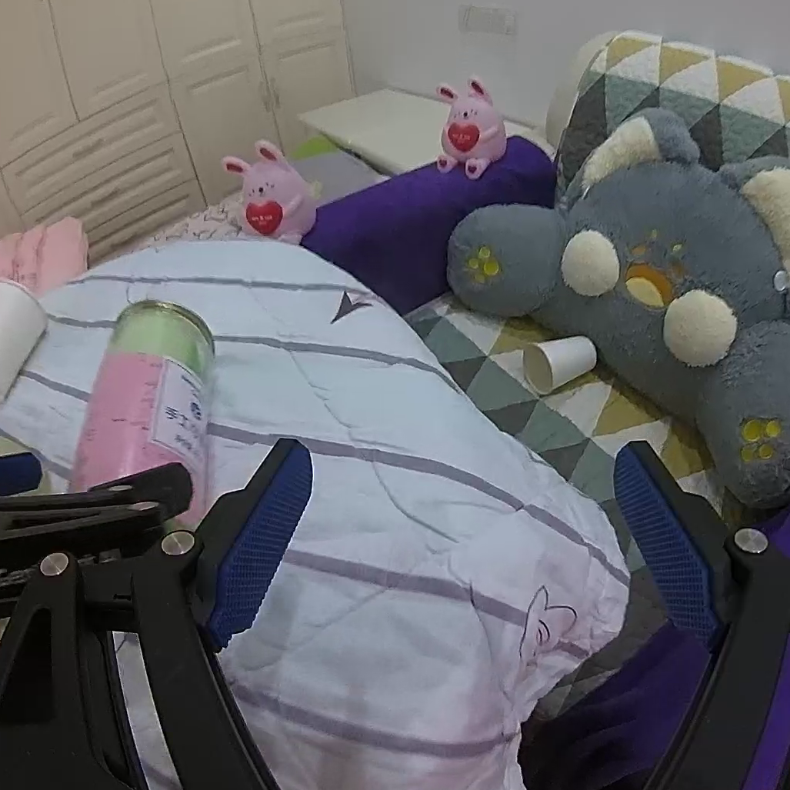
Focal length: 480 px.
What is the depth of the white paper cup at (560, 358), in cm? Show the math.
Physical size ≈ 10.6 cm
Edge pixels: (525, 376), (592, 343)
Apparent size = sqrt((592 - 525)^2 + (376 - 343)^2) = 75 px
Distance from the camera = focal length * physical size / apparent size = 480 * 10.6 / 75 = 67.8 cm
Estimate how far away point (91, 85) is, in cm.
121.0
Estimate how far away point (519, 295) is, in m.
0.711
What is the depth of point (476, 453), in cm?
23.1
